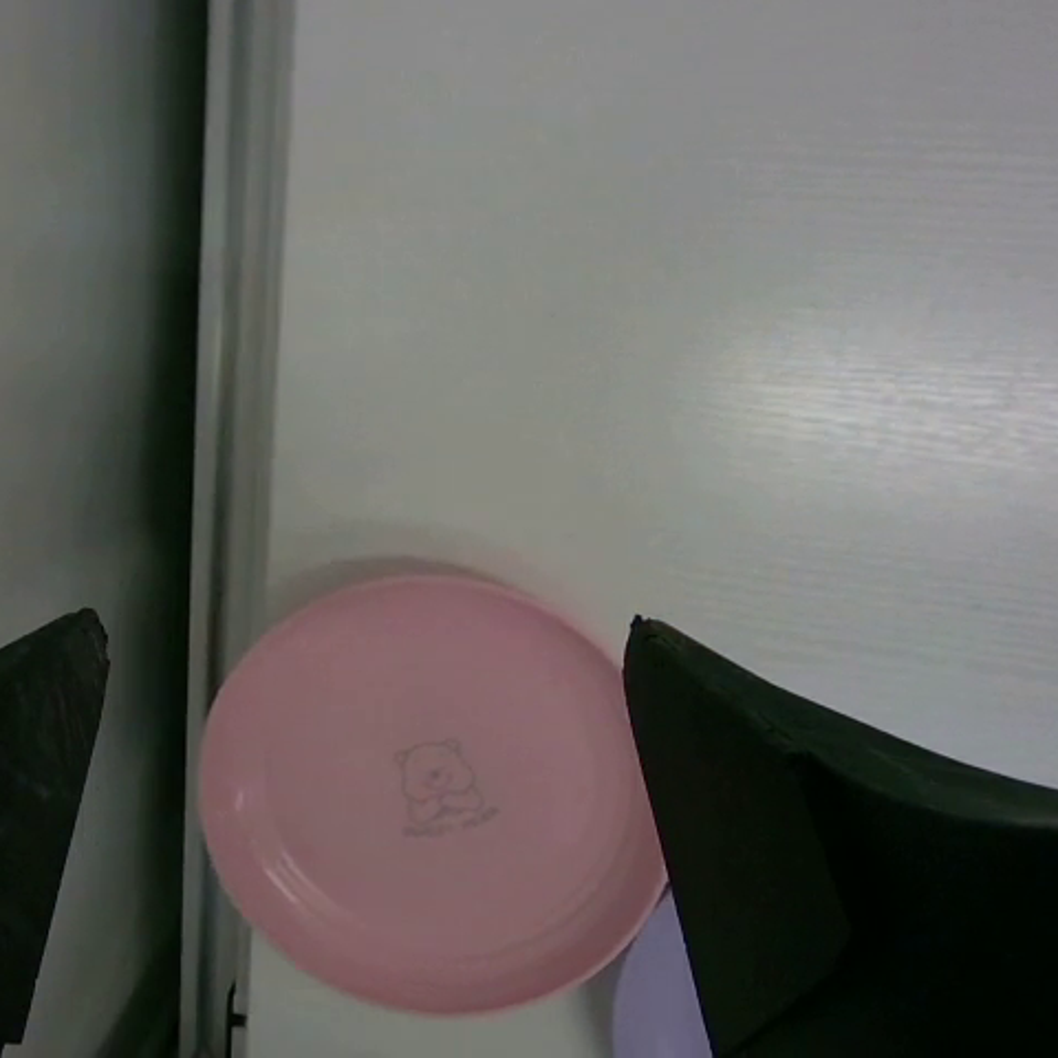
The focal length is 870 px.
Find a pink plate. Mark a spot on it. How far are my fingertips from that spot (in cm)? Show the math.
Where the fingertips would meet: pixel (370, 637), depth ≈ 14.9 cm
Pink plate: pixel (428, 814), depth ≈ 38.5 cm
Ahead = object depth − fingertip depth = 38.5 − 14.9 = 23.6 cm
Right of the fingertips ≈ 1.5 cm
Down from the fingertips ≈ 10.8 cm
Distance = √(ahead² + right² + down²) = √(23.6² + 1.5² + 10.8²) = 26.0 cm
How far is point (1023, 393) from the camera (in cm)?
32.4
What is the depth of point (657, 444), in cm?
34.5
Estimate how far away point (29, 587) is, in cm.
35.4
